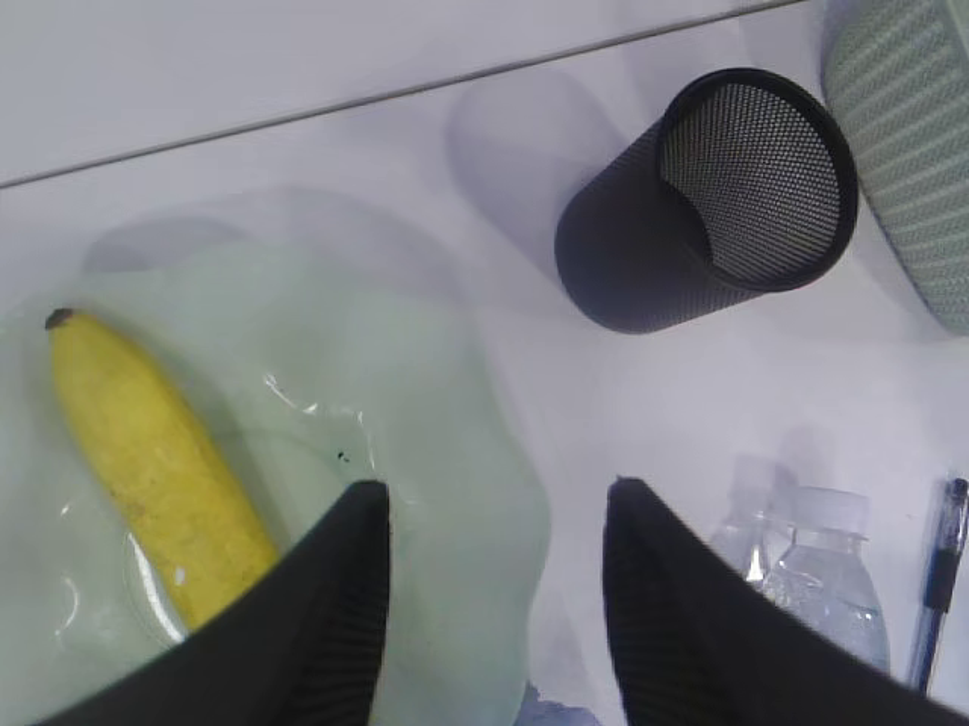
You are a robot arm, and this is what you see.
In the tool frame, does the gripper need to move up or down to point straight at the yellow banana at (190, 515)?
Go down.

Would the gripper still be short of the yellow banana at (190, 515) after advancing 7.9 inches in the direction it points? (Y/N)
N

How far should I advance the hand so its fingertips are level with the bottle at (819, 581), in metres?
0.198 metres forward.

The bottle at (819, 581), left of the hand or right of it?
Hmm, right.

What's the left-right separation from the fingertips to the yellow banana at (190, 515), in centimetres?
10.5 centimetres left.

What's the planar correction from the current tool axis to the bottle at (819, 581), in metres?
Go 0.159 metres right and 0.169 metres down.

